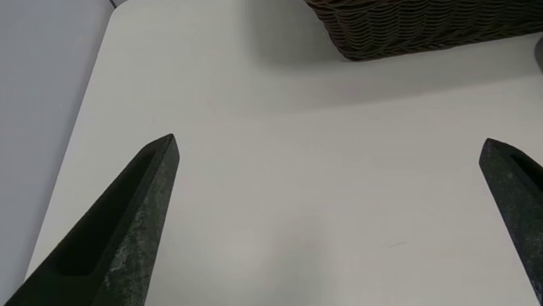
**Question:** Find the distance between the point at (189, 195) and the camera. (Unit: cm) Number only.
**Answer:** 32.7

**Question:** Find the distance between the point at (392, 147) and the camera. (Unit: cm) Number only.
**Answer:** 30.8

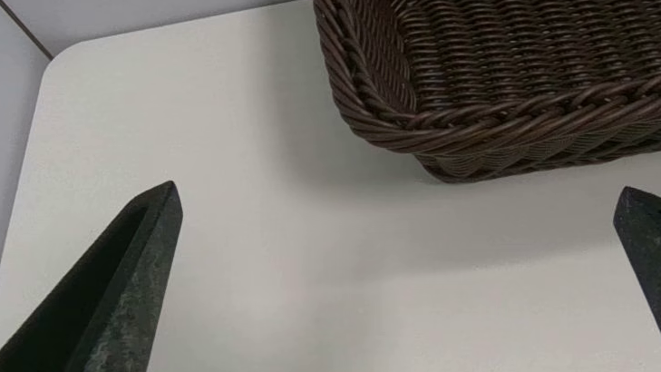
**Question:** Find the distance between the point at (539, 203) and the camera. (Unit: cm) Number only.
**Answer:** 30.2

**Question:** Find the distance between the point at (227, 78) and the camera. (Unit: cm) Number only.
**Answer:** 39.1

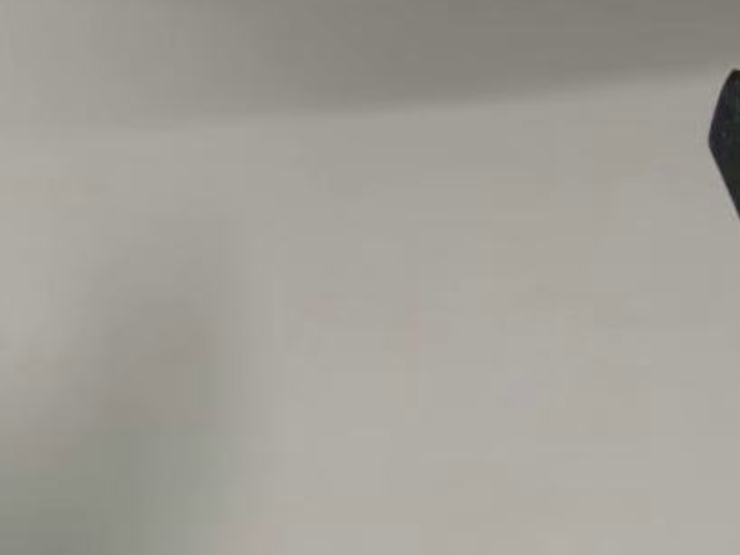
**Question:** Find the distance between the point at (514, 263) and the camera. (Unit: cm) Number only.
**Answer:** 29.2

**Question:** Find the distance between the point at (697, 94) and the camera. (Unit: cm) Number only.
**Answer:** 31.1

